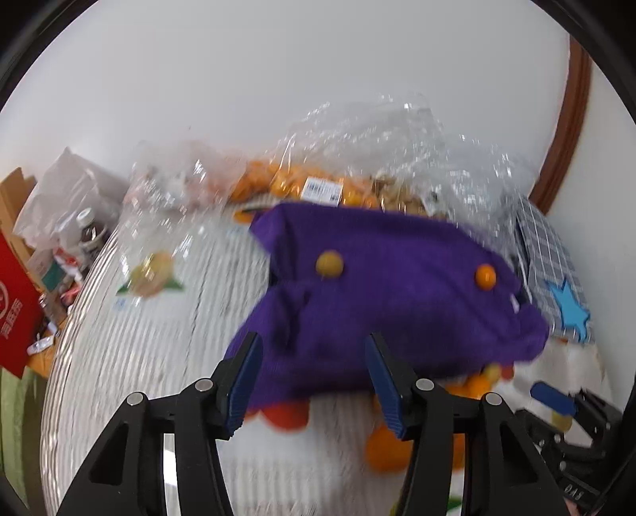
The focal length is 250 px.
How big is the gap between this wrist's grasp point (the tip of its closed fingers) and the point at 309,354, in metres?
0.074

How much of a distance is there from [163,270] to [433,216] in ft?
1.253

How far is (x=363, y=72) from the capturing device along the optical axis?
0.986 feet

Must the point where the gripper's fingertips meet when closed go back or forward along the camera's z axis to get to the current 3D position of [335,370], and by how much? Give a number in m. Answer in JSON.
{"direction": "forward", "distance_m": 0.030}

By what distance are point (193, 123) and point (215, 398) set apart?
44.8 cm

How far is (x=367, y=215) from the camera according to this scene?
30.4 cm

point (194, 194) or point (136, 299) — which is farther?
point (194, 194)

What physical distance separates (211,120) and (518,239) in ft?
1.952

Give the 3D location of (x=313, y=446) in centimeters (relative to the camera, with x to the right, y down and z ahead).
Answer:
(0.0, 12.7, 14.9)

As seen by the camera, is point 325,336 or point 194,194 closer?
point 325,336

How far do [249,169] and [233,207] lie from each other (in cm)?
7.8

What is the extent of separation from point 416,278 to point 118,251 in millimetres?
388

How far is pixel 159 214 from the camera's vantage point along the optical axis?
0.241m

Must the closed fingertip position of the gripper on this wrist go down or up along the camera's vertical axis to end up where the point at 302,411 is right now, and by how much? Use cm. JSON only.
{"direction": "down", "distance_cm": 7.1}

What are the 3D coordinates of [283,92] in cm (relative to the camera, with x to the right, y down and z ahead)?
(-5.1, -30.5, 32.3)

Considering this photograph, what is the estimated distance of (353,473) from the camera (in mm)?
135

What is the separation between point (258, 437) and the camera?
14.8 centimetres

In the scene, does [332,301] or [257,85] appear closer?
[332,301]

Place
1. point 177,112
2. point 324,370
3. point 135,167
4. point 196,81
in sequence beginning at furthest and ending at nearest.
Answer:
1. point 177,112
2. point 196,81
3. point 135,167
4. point 324,370

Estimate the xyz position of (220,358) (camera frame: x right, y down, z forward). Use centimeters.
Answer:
(-7.9, 7.0, 18.6)

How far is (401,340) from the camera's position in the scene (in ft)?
0.711

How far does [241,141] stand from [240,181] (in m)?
0.118

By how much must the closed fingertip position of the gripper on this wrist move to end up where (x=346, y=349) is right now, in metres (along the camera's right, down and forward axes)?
(0.028, 0.030, 0.074)

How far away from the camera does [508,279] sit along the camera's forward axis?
0.266 metres

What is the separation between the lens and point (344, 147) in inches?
13.84

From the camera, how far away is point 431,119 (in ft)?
1.141

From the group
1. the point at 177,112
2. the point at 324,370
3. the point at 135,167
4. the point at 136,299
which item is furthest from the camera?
the point at 177,112
